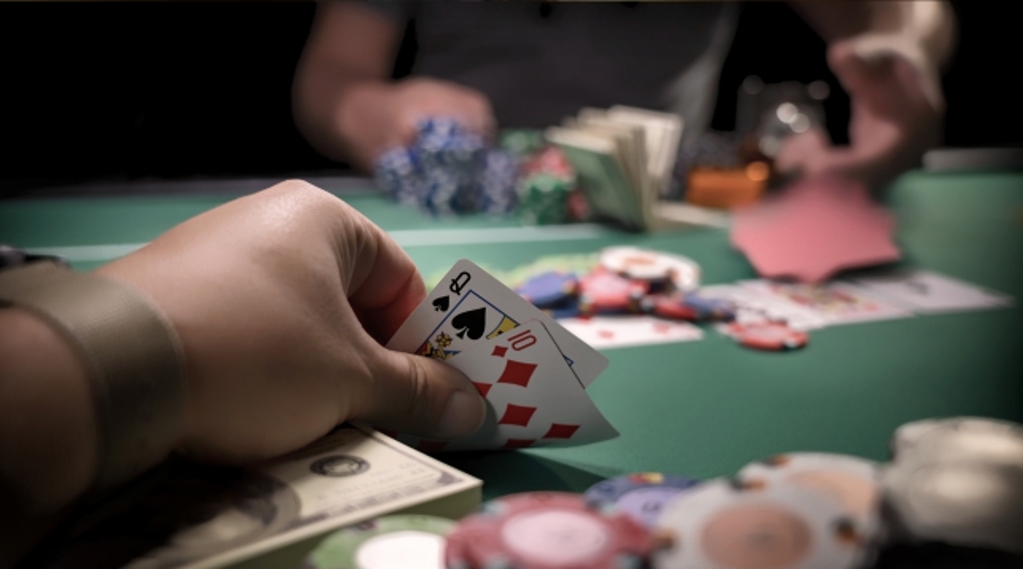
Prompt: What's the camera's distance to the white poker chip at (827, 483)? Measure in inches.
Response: ~11.4 in.

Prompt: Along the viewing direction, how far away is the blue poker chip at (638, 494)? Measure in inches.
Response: ~13.9 in.

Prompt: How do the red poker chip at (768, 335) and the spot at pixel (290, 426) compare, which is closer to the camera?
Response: The spot at pixel (290, 426).

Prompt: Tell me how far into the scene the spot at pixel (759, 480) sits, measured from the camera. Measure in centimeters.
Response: ~29.2 cm.

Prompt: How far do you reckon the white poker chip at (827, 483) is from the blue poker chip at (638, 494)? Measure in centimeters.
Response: ~7.3 cm.

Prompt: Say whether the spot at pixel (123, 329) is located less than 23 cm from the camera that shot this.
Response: Nope.

